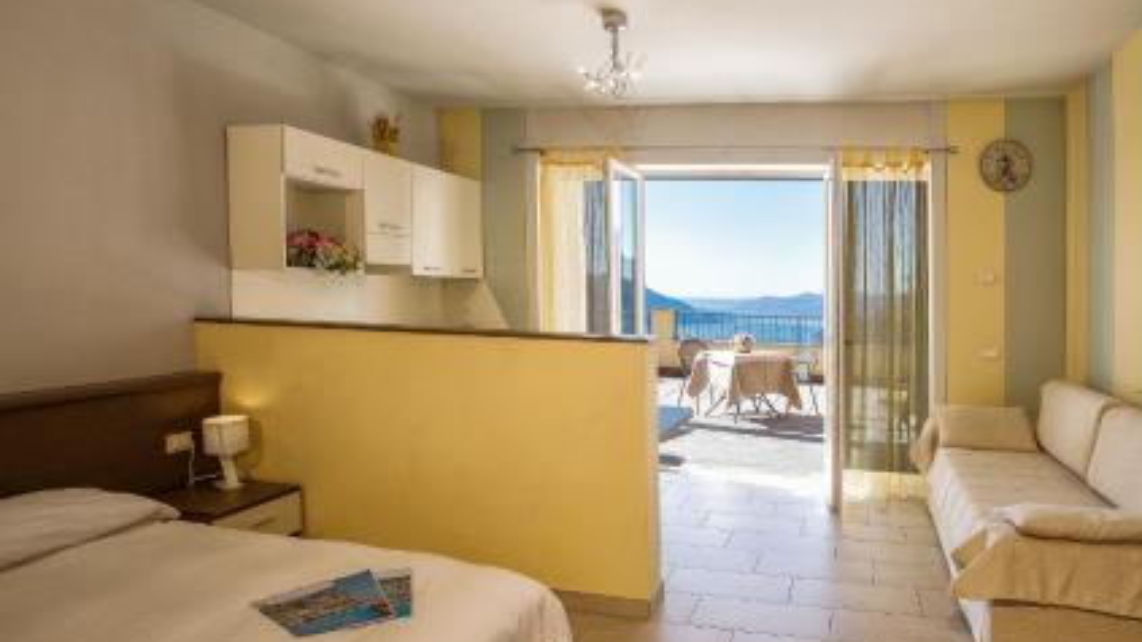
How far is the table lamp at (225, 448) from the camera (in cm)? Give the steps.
Edge pixels: (225, 414), (225, 489)
True span ≈ 33.3 cm
Span in pixels = 489 - 414 = 75 px
Focal length ≈ 730 px
Depth = focal length * true span / span in pixels = 730 * 33.3 / 75 = 324.1 cm
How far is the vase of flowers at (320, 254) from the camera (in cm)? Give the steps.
Edge pixels: (286, 246), (362, 256)
True span ≈ 37.9 cm
Span in pixels = sqrt((362 - 286)^2 + (256 - 246)^2) = 77 px
Depth = focal length * true span / span in pixels = 730 * 37.9 / 77 = 359.3 cm
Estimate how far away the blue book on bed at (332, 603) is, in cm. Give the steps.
Edge pixels: (259, 613), (382, 582)
True span ≈ 35.2 cm
Span in pixels = sqrt((382 - 259)^2 + (613 - 582)^2) = 127 px
Depth = focal length * true span / span in pixels = 730 * 35.2 / 127 = 202.3 cm
